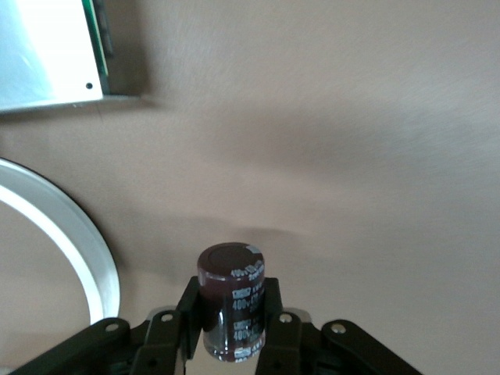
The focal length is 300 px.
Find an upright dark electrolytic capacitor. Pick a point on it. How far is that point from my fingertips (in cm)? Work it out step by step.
Where the fingertips would meet: pixel (233, 305), depth ≈ 16.4 cm
Upright dark electrolytic capacitor: pixel (231, 274), depth ≈ 12.5 cm
Ahead = object depth - fingertip depth = 12.5 - 16.4 = -3.9 cm
Right of the fingertips ≈ 0.2 cm
Down from the fingertips ≈ -2.8 cm
Distance = sqrt(ahead^2 + right^2 + down^2) = sqrt((-3.9)^2 + 0.2^2 + (-2.8)^2) = 4.8 cm
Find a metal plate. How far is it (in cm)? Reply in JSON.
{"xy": [44, 51], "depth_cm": 11.7}
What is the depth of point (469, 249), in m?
0.18
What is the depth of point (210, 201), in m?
0.17
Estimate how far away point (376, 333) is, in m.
0.20
